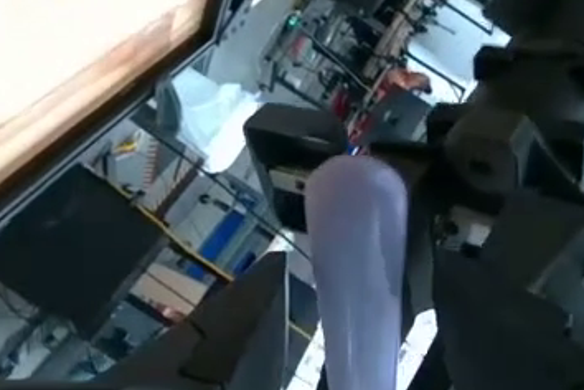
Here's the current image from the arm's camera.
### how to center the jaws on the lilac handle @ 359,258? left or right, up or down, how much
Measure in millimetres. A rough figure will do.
Left 3 millimeters / up 9 millimeters

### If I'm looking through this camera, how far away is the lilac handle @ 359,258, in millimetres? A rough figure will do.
Around 97 millimeters

